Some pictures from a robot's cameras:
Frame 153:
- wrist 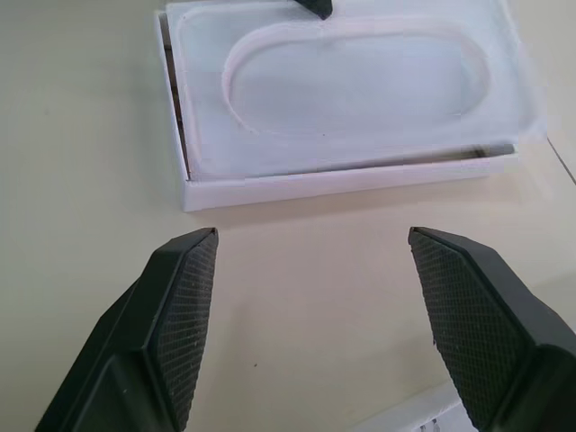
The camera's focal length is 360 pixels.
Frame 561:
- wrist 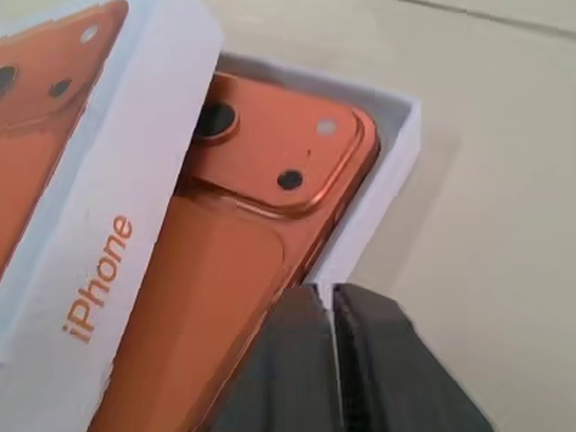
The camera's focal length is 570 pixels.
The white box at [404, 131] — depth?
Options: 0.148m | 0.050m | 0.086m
0.148m
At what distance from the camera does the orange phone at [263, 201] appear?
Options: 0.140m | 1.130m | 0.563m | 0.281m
0.140m
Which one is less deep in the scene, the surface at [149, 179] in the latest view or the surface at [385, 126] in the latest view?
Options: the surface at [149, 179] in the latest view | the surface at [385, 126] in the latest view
the surface at [149, 179] in the latest view
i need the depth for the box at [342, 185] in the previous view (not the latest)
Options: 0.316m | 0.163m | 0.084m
0.163m
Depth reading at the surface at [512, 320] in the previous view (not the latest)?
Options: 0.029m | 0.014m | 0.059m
0.059m
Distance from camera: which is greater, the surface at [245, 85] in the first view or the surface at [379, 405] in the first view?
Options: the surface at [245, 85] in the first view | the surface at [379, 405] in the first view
the surface at [245, 85] in the first view
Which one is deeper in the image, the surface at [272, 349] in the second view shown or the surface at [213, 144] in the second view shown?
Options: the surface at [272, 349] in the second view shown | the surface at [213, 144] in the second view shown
the surface at [213, 144] in the second view shown
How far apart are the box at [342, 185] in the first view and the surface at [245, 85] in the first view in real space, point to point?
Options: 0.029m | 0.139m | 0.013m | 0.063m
0.063m
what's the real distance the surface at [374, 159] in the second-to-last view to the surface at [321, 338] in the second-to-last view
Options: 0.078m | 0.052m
0.078m
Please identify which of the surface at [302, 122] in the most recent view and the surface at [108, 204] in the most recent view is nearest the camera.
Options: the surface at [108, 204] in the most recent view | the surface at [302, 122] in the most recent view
the surface at [108, 204] in the most recent view
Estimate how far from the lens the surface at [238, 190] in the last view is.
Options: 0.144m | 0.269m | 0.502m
0.144m
